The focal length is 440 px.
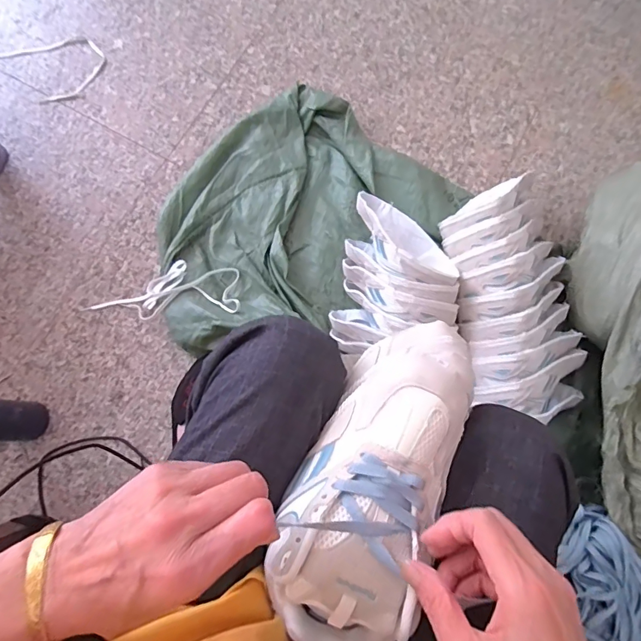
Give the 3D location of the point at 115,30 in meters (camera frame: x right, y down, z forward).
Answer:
(-0.449, -0.634, 0.955)

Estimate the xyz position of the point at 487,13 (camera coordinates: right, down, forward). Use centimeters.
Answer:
(37.6, -69.2, 98.3)

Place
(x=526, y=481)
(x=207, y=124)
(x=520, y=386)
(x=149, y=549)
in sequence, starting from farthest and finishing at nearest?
(x=207, y=124) → (x=520, y=386) → (x=526, y=481) → (x=149, y=549)

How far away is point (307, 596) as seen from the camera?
0.296 m

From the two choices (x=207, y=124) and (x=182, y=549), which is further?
(x=207, y=124)

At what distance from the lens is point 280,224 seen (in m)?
0.822

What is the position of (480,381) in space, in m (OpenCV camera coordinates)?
(0.254, 0.097, 0.694)

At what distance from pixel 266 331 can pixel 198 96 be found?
0.756 m

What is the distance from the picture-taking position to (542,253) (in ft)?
2.549

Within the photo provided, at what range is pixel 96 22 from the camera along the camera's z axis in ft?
3.162

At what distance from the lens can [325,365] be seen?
0.372 metres

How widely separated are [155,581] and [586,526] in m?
0.614

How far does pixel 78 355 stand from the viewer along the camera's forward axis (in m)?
0.780

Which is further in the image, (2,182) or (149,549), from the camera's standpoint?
(2,182)

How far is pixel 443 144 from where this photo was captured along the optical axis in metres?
0.909

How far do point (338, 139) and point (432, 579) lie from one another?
798mm

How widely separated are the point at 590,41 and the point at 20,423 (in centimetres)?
135.1

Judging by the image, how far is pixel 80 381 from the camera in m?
0.768

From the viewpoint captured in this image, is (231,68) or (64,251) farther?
(231,68)

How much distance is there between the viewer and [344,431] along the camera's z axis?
349 mm

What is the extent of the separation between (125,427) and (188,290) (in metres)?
0.261

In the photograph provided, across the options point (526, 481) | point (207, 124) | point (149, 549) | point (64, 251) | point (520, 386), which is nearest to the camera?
point (149, 549)

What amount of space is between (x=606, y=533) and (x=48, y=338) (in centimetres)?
93.0
